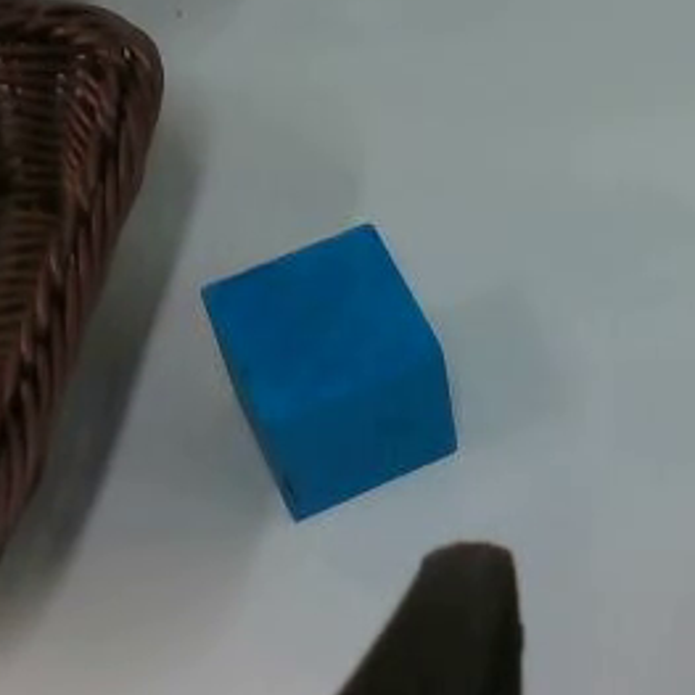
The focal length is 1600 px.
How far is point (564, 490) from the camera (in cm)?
44.0
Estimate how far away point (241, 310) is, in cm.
41.8
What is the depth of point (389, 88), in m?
0.538
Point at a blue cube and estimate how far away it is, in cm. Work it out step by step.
Pixel: (331, 368)
Edge pixels: (293, 255), (384, 484)
Size in pixels = sqrt((384 - 293)^2 + (484 - 255)^2) = 246 px
Actual size ≈ 6.7 cm
Distance = focal length * actual size / size in pixels = 1600 * 6.7 / 246 = 43.6 cm
